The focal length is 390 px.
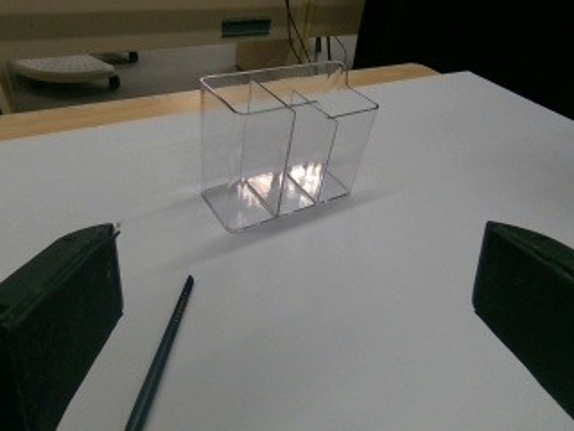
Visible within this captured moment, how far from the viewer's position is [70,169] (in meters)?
0.331

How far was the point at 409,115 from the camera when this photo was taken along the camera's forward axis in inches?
20.06

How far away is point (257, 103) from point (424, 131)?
0.255 metres

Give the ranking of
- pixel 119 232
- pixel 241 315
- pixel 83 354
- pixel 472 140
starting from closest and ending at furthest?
pixel 83 354
pixel 241 315
pixel 119 232
pixel 472 140

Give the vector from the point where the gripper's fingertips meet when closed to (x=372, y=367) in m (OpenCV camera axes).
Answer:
(0.049, 0.081, 0.118)

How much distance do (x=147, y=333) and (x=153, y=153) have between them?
19.8cm

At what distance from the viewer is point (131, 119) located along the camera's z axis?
1.462ft

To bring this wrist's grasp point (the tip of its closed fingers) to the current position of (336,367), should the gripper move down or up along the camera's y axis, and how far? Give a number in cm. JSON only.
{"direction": "down", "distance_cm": 8.1}

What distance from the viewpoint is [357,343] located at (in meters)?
0.243

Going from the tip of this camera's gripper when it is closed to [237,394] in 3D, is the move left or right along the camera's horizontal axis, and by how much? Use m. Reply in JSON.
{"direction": "left", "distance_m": 0.027}

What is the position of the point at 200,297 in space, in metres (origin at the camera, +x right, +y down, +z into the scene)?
(-0.057, 0.053, 0.251)

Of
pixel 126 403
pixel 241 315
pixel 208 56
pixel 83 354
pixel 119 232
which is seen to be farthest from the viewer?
pixel 208 56

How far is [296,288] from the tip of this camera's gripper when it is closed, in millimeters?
161

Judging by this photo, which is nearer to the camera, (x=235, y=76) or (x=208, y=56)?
(x=235, y=76)

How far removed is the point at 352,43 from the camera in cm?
201.5

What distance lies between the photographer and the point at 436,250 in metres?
0.320

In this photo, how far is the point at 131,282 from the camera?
250 mm

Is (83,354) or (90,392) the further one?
(90,392)

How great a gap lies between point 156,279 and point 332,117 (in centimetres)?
16.6

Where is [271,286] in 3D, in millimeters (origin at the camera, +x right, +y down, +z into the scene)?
(-11, 48, 267)

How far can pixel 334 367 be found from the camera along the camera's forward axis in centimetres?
22.8

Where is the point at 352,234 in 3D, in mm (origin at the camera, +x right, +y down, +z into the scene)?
(52, 15, 320)

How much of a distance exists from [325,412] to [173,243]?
15.3 cm

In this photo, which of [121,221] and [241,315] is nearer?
[241,315]

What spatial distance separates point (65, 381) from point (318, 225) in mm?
263

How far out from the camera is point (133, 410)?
0.190 meters

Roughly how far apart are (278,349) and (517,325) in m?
0.165
